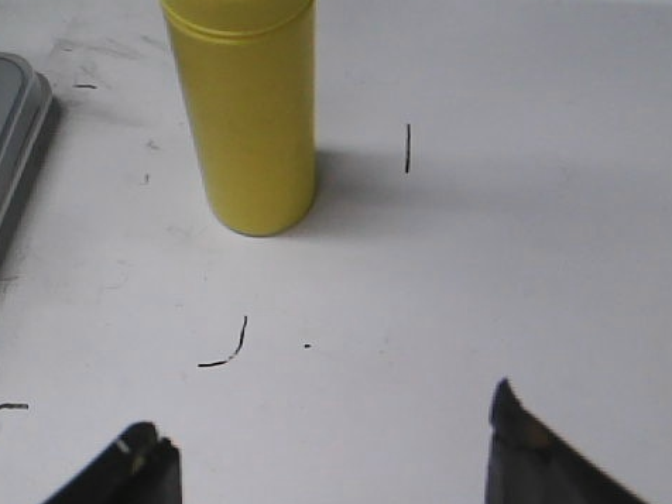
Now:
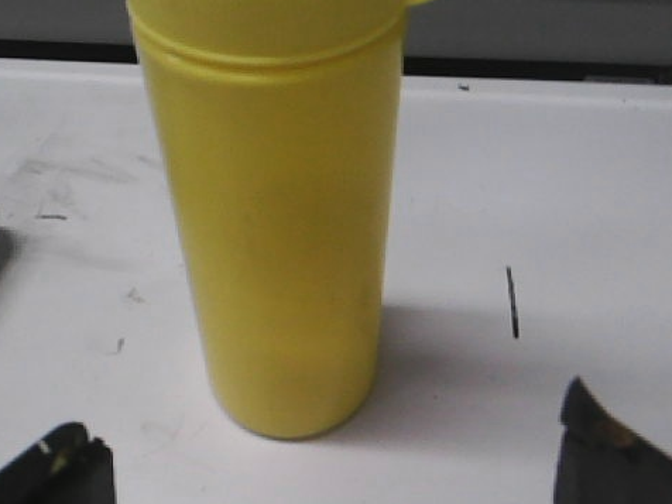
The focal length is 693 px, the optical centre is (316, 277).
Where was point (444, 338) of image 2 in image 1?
[359, 172]
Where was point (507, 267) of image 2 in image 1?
[408, 123]
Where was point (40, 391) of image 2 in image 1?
[99, 209]
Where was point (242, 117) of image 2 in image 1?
[223, 59]
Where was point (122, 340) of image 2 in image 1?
[148, 175]
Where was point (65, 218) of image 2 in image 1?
[95, 87]
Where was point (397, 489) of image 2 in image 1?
[323, 263]
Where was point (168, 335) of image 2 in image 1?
[178, 172]
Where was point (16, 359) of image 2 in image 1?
[80, 189]
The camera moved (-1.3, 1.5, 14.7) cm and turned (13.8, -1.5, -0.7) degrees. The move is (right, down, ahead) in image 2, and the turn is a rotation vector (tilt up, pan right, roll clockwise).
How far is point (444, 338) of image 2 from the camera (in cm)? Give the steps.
Same point in image 1: (359, 172)
Lens distortion: small
Corrected for the turn = (359, 172) rotated by (-13.8, 1.5, 0.7) degrees = (377, 340)
Parallax in x = 377 - 444 = -67 px
Pixels from centre = 377 - 316 = 61 px
Depth = (focal length · move right - pixels from centre · move ahead) / parallax = (693 · (-1.3) - 61 · 14.7) / (-67) = (-900.9 - 896.7) / (-67) = -1797.6 / (-67) = 26.8 cm
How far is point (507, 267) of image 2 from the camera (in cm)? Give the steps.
Same point in image 1: (408, 123)
Lens distortion: small
Corrected for the turn = (408, 123) rotated by (-13.8, 1.5, 0.7) degrees = (425, 293)
Parallax in x = 425 - 507 = -82 px
Pixels from centre = 425 - 316 = 109 px
Depth = (focal length · move right - pixels from centre · move ahead) / parallax = (693 · (-1.3) - 109 · 14.7) / (-82) = (-900.9 - 1602.3) / (-82) = -2503.2 / (-82) = 30.5 cm
